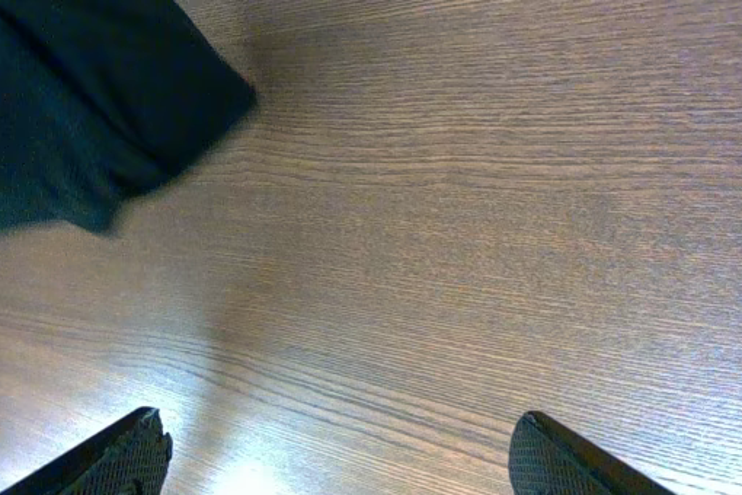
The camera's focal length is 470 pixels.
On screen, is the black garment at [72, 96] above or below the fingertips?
Above.
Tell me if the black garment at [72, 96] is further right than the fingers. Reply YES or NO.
NO.
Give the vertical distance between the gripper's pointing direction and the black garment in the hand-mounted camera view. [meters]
up 0.050
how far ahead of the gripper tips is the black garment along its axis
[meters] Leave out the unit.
0.157
